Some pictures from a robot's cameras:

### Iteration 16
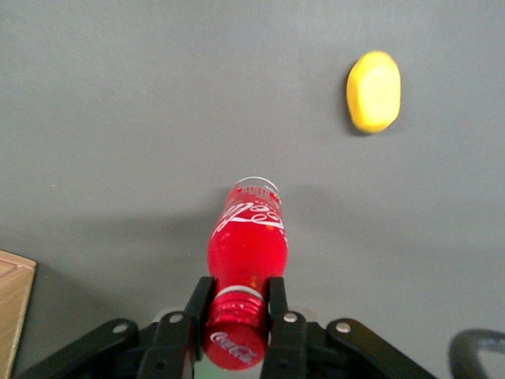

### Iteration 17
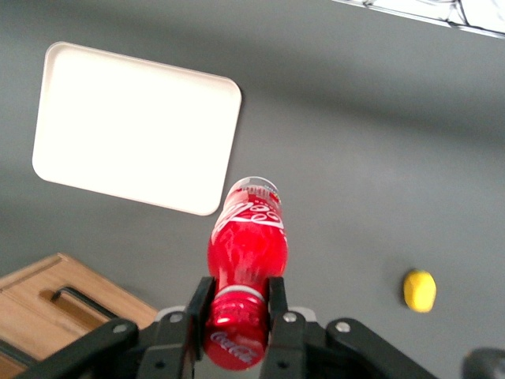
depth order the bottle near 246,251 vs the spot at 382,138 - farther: The spot at 382,138
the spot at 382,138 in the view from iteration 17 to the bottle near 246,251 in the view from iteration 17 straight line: 525 millimetres
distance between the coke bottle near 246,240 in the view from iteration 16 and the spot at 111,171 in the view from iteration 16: 270 millimetres
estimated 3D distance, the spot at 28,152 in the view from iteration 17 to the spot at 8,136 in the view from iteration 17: 49 millimetres
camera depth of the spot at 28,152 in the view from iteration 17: 604 millimetres
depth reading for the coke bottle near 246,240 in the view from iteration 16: 168 millimetres
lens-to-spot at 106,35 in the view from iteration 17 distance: 578 millimetres
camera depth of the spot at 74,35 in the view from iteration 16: 335 millimetres
